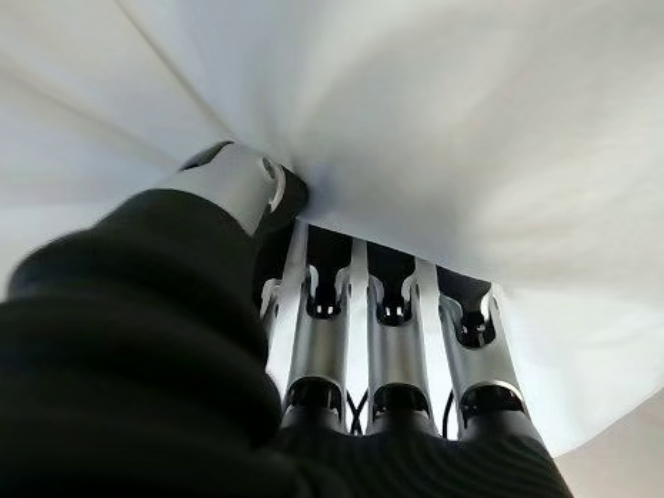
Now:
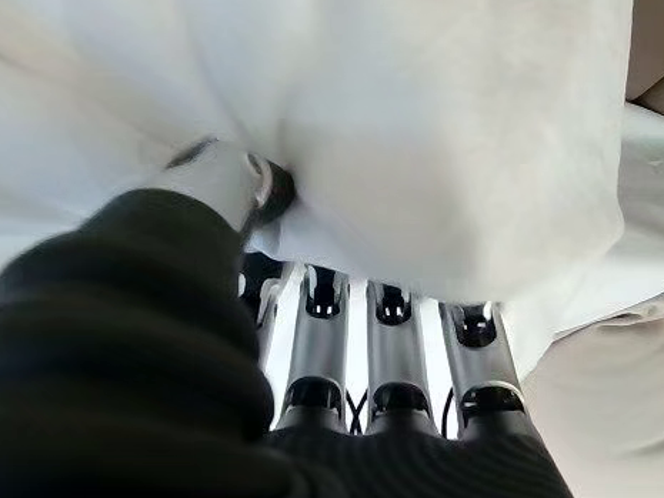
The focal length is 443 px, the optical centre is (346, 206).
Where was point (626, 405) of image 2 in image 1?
out of view
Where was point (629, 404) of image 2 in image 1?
out of view
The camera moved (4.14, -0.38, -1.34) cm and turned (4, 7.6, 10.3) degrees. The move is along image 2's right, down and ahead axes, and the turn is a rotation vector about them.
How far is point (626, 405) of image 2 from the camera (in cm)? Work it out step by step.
Same point in image 1: out of view, so can't triangulate
Estimated depth: about 45.3 cm
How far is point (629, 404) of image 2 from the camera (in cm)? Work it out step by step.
Same point in image 1: out of view, so can't triangulate
Estimated depth: about 45.3 cm
